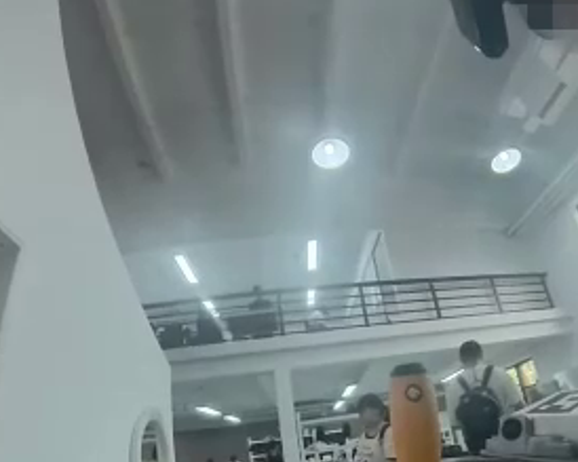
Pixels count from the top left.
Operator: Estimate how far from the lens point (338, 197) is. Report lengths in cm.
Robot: 619
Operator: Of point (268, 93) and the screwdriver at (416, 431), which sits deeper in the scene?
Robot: point (268, 93)
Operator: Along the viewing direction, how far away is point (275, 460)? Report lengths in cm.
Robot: 421
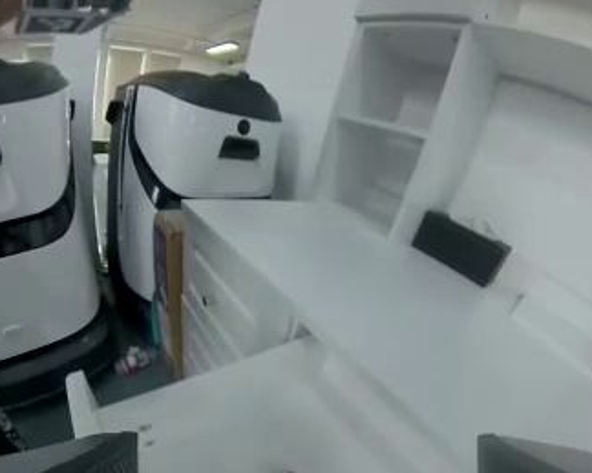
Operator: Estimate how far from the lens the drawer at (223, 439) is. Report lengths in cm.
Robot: 24
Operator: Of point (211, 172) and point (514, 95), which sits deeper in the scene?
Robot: point (211, 172)
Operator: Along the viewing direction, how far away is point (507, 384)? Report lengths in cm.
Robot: 25
